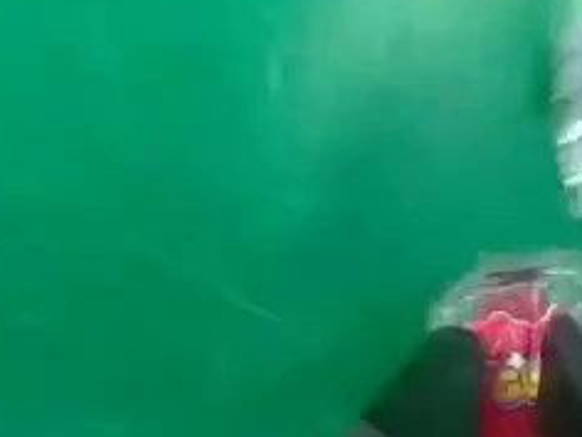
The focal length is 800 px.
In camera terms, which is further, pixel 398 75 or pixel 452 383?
pixel 398 75

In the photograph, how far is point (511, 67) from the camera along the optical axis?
128 mm

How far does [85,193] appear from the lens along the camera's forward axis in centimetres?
12.2

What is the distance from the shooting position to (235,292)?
0.410ft

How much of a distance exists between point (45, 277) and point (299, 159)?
4.0 cm

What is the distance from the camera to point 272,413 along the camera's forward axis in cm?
12.6

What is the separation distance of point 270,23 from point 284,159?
21mm

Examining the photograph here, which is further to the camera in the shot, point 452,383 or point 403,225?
point 403,225

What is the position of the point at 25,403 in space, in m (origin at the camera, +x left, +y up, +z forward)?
(0.037, -0.026, 0.123)

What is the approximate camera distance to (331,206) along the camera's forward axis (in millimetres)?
126

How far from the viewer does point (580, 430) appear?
0.076m

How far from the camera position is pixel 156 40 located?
0.402 feet

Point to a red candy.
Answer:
(511, 369)

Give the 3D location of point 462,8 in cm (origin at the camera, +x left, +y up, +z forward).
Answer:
(-2.8, 3.4, 12.7)

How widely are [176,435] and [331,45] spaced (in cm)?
6.4

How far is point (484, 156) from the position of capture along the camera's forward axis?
128mm
